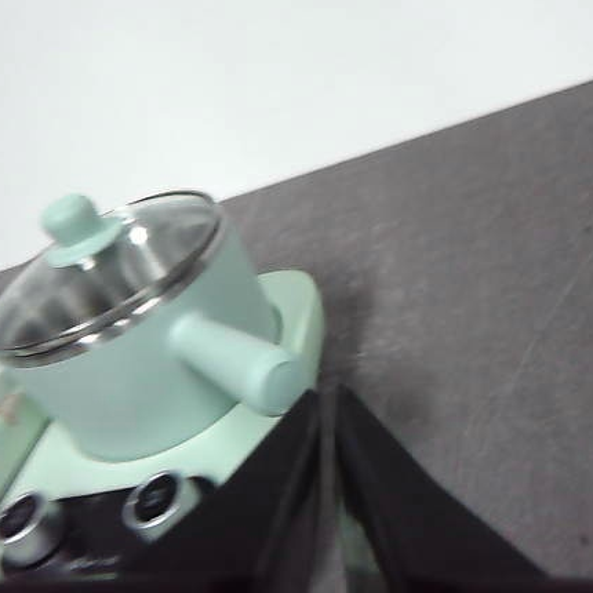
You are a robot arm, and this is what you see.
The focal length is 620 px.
(1) To extend this photo's scene beyond the knob at (29, 527), continuing away from the gripper, should I add canvas on the left or right edge?
Solution: left
(2) Panning which way, left or right, would bring the knob at (29, 527) through the centre of the view before it exits?
Solution: left
